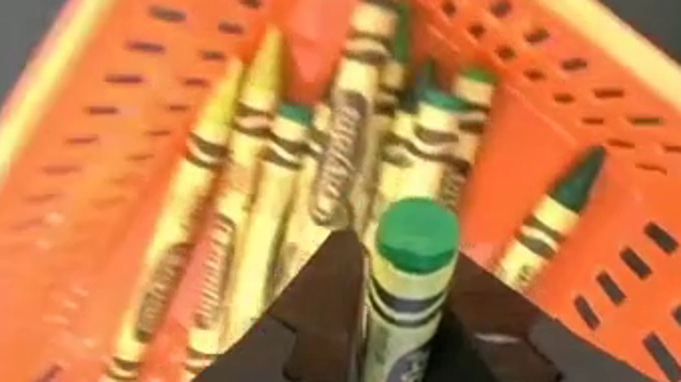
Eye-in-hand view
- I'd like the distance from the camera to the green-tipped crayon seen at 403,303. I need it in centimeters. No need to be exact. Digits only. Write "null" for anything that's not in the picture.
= 7
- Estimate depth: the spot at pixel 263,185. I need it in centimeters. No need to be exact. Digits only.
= 15
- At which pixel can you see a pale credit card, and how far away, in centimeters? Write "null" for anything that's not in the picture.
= null
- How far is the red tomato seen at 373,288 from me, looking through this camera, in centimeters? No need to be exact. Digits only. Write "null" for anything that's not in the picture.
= null
